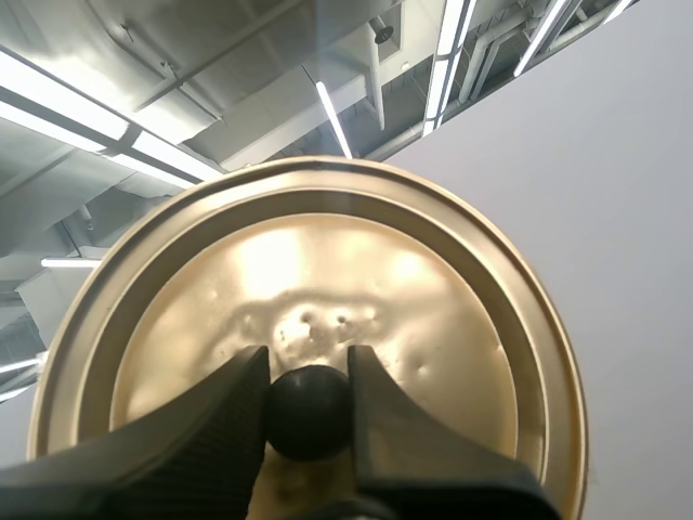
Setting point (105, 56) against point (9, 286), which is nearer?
point (105, 56)

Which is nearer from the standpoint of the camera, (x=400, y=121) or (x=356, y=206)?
(x=356, y=206)

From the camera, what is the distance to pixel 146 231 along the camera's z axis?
5.55 inches

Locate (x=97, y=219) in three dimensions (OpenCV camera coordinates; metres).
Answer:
(-2.084, -0.322, 3.396)

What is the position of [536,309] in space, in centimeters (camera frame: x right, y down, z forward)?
(5.9, 1.6, 13.5)

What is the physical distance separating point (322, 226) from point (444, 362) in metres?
0.063

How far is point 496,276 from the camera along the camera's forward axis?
0.456 ft

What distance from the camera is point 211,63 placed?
2.345m

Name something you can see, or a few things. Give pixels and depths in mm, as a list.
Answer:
- gold lid (369, 282): 145 mm

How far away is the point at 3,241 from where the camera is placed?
2833mm

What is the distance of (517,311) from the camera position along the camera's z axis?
5.34 inches

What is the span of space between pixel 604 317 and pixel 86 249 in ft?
12.530

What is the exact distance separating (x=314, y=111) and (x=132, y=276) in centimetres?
344.2

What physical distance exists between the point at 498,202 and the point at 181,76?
2.350 meters

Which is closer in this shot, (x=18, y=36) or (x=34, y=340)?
(x=18, y=36)

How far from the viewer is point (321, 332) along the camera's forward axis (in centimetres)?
14.0

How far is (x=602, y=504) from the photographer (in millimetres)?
359

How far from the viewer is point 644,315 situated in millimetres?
393
